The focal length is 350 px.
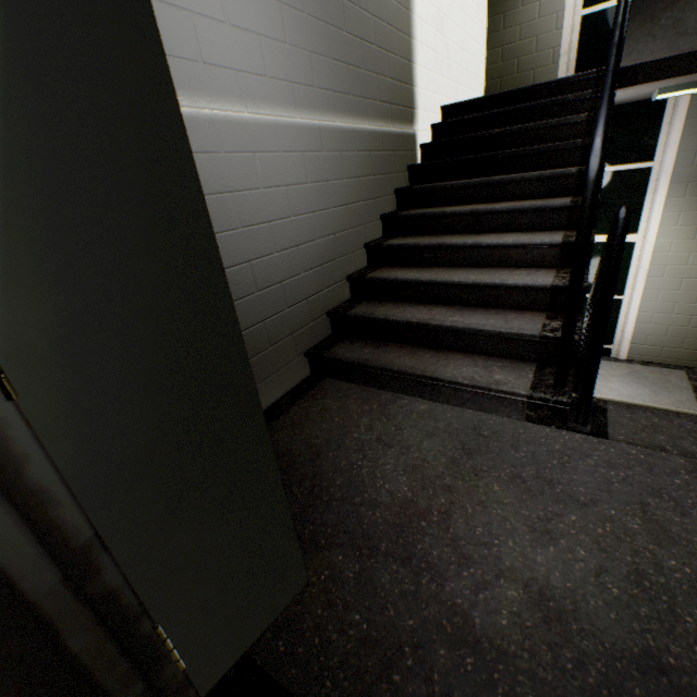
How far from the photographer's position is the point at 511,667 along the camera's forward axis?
0.88 meters

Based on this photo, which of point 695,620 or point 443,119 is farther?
point 443,119

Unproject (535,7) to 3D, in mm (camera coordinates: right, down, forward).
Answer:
(2269, -4148, 4234)

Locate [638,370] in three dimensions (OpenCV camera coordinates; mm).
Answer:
(4138, 318, 4969)

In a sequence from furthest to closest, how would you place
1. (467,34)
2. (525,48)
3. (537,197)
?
(525,48) → (467,34) → (537,197)

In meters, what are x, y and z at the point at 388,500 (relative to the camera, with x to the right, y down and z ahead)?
(0.16, 0.60, 1.38)

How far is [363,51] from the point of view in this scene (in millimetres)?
2400

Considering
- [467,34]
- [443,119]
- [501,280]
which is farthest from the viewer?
[467,34]

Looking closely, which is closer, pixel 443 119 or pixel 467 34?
pixel 443 119

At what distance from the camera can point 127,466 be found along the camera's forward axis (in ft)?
2.09

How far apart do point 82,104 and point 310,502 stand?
136 centimetres

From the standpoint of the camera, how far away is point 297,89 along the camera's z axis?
6.38 ft

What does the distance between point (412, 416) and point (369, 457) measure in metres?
0.37

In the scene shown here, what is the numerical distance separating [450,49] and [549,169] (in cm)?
208

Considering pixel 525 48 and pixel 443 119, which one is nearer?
pixel 443 119

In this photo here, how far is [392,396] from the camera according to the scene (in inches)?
79.7

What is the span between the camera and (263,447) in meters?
0.86

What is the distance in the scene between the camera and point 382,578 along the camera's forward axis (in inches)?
43.8

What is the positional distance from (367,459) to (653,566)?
3.31 feet

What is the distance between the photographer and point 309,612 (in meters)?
1.05

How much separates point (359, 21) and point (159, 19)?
159 cm

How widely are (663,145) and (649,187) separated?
0.47 metres

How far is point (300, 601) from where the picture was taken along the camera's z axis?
1.08 metres
